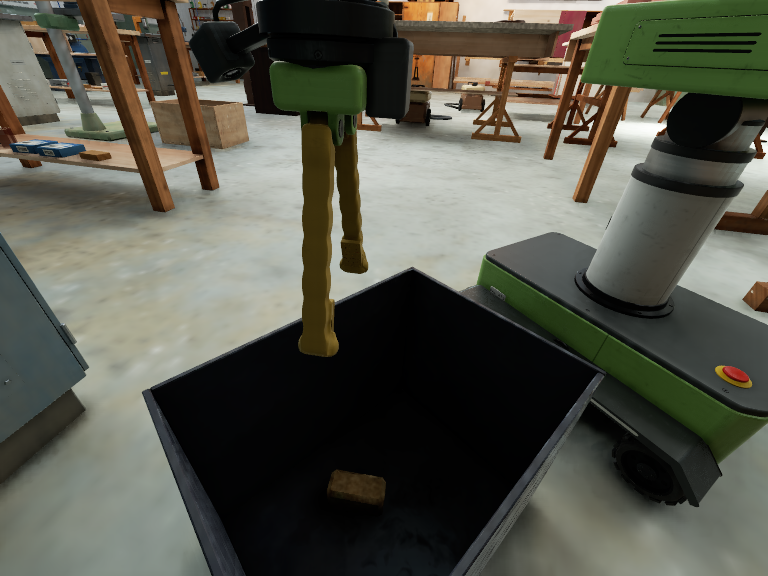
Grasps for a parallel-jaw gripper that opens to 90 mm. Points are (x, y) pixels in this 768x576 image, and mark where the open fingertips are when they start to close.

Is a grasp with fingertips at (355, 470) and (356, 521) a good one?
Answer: Yes

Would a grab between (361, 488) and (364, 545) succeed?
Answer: No

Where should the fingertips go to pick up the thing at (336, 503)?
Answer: [[354, 524], [360, 468]]

